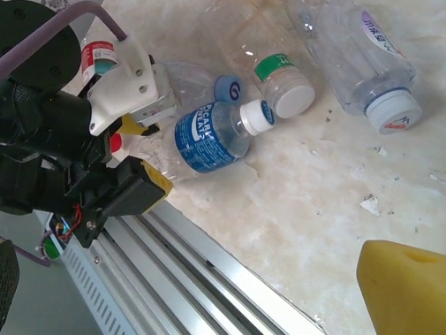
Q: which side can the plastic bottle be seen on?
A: right
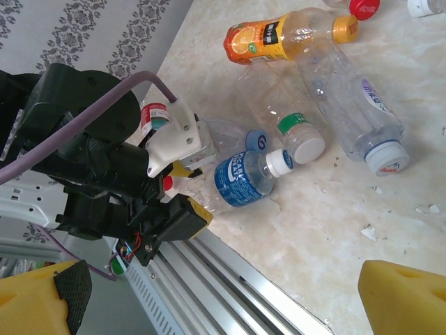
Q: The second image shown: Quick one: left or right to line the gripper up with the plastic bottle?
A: right
